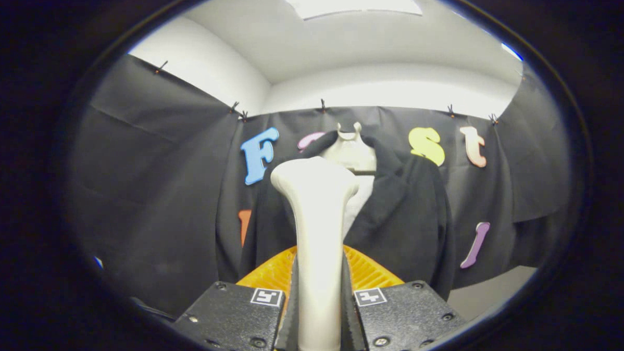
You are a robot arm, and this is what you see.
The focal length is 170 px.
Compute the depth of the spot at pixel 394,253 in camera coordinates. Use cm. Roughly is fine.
20 cm

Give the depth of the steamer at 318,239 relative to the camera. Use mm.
110 mm

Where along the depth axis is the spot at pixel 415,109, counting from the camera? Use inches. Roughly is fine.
30 in

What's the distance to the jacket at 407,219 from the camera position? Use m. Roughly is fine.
0.22 m

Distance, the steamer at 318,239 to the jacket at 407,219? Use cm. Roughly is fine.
18 cm

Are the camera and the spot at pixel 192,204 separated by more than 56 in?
no

